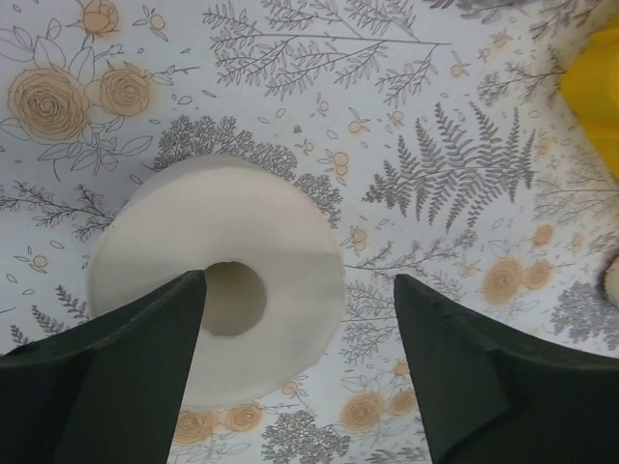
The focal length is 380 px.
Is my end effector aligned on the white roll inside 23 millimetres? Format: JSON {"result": false}
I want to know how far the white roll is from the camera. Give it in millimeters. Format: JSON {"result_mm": 150}
